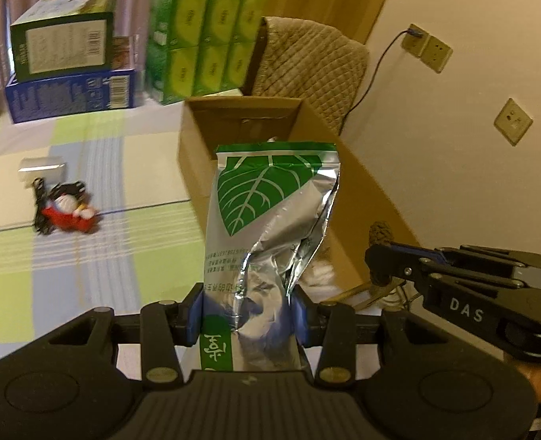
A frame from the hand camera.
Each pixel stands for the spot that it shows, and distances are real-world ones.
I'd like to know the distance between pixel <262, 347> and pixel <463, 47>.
Somewhere around 87.5 cm.
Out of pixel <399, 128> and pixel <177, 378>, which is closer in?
I'd say pixel <177, 378>.
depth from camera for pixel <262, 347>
Somewhere near 12.4 cm.
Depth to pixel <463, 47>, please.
Looks like 58.4 cm.
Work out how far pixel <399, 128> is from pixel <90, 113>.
Estimated: 84.2 cm.
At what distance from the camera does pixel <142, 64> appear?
56.5 cm.
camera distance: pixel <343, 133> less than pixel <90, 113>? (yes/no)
no
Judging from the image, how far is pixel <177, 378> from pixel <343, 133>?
Roughly 110.2 cm in a straight line.
